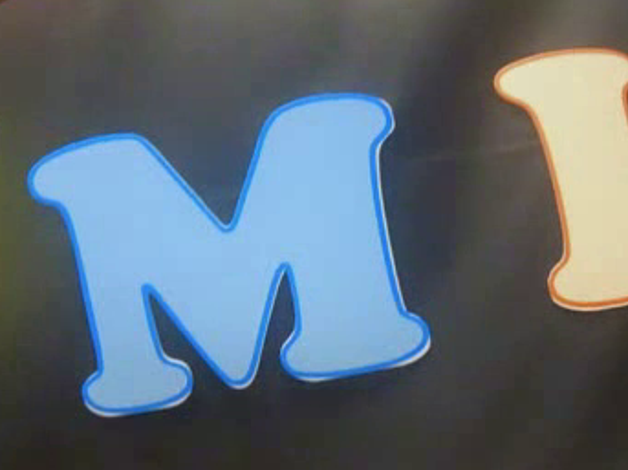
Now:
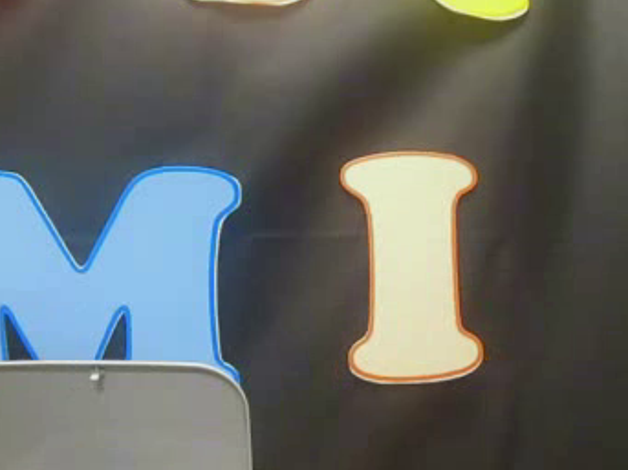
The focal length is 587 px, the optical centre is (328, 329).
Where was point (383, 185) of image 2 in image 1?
[543, 89]
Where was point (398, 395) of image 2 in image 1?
[607, 323]
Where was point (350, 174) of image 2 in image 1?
[505, 81]
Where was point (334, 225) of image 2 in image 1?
[500, 140]
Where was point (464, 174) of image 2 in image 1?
[624, 67]
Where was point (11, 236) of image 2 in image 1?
[142, 204]
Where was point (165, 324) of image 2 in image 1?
[335, 275]
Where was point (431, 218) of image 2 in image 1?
[604, 117]
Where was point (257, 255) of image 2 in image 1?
[424, 182]
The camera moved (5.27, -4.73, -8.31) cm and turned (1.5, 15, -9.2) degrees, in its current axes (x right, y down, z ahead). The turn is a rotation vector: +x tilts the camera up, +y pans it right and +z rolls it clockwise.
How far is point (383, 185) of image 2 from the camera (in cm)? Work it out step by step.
Match in image 1: (543, 89)
Lens distortion: too large to triangulate
Depth by eye ≈ 64.8 cm
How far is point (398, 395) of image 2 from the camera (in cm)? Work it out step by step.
Match in image 1: (607, 323)
Lens distortion: too large to triangulate
Depth by eye ≈ 67.5 cm
